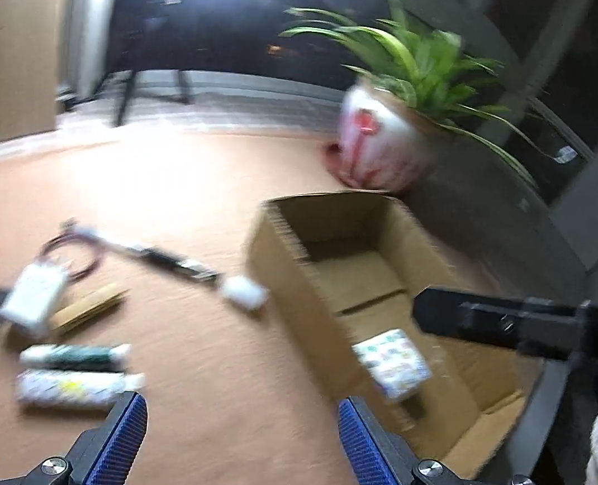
Query: What depth would a depth sensor at the camera report for point [316, 58]?
Result: Estimated at 707 millimeters.
Query: Which one is closer up, point [72, 171] or point [104, 365]?
Result: The closer one is point [104, 365].
Query: Which sits in front relative to the camera, point [146, 120] or point [37, 133]?
Result: Point [37, 133].
Query: Of point [284, 457] and point [240, 303], which has the smaller depth?
Result: Point [284, 457], by the look of it.
Query: How much is the distance from point [72, 171] to point [37, 133]?
Result: They're about 117 millimeters apart.
